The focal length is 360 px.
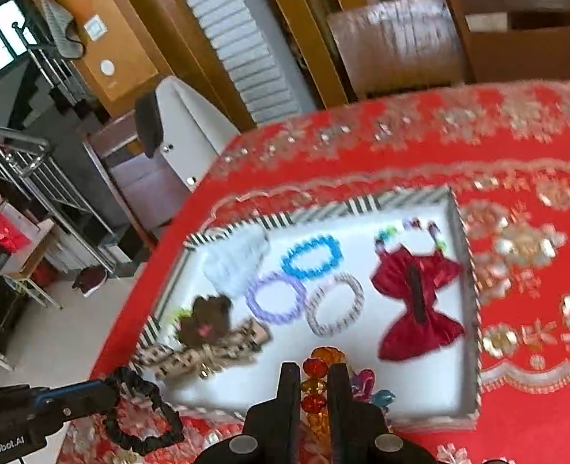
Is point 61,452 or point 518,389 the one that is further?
point 61,452

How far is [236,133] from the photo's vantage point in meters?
1.048

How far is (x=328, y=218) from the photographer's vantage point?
38.5 centimetres

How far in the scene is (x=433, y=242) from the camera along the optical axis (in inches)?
12.65

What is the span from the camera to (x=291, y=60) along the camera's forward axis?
1.179 m

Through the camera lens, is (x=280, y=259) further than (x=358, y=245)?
Yes

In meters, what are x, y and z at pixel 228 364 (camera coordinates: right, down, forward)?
(-0.056, 0.126, 0.322)

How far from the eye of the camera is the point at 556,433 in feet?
0.518

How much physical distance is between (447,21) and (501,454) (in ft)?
3.157

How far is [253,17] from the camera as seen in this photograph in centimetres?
98.2

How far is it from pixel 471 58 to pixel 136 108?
919 mm

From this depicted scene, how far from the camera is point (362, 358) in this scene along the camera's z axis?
26.9 centimetres

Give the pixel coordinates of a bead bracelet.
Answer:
[323, 359]

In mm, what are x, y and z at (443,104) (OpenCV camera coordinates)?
(254, -219, 520)

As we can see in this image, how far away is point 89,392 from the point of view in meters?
0.187

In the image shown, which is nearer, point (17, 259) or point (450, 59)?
point (450, 59)

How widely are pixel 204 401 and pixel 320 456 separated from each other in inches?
5.11

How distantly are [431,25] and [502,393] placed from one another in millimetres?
925
